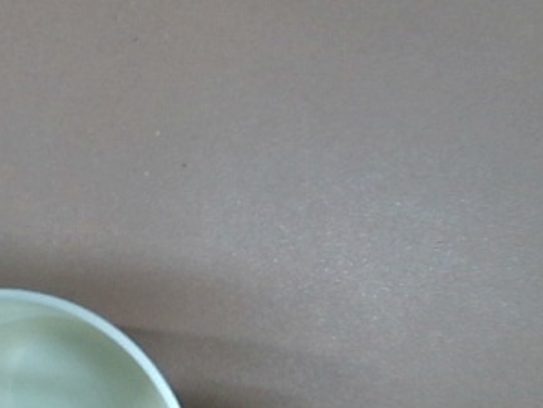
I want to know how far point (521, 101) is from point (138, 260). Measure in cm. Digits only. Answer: 12.8
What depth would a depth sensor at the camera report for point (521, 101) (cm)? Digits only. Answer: 22.8
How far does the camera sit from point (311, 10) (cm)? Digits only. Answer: 22.4
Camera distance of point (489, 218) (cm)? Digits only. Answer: 22.3
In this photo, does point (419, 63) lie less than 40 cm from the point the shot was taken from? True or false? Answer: true
